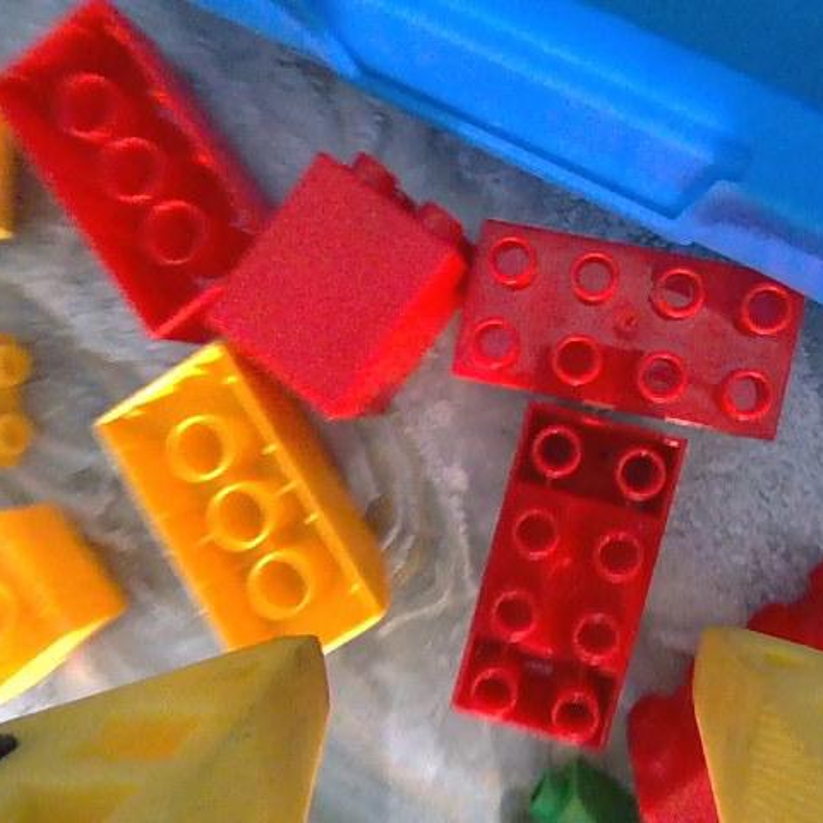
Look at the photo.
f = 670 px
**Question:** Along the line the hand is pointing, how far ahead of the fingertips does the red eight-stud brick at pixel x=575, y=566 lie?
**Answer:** 35 mm

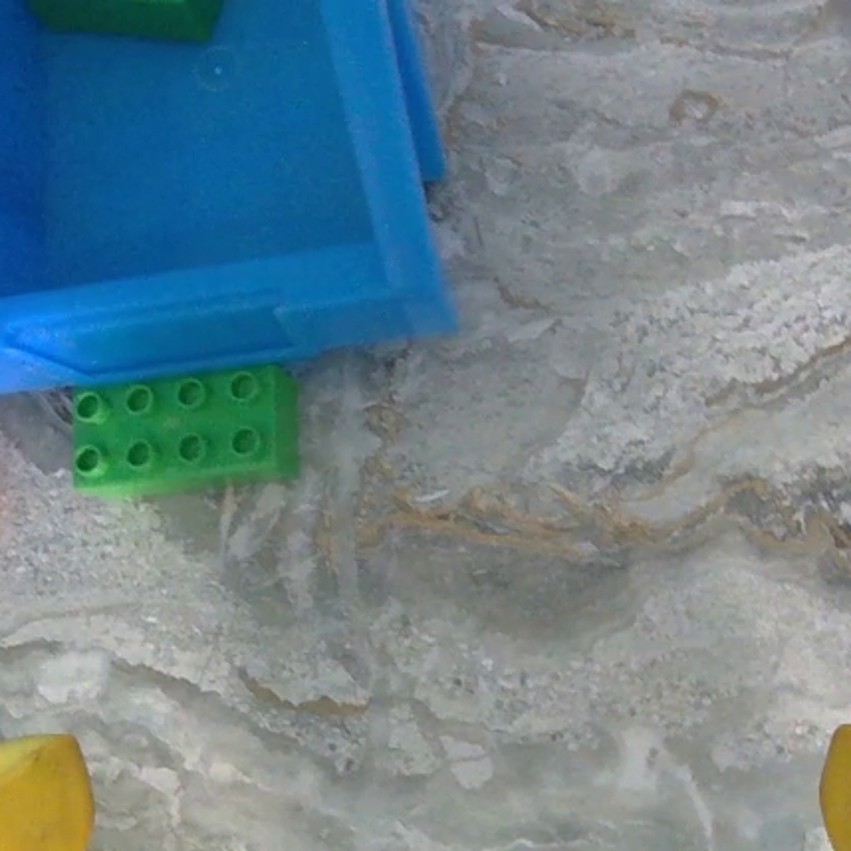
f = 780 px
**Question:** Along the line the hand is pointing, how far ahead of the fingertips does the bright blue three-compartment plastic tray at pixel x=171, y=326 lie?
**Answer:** 126 mm

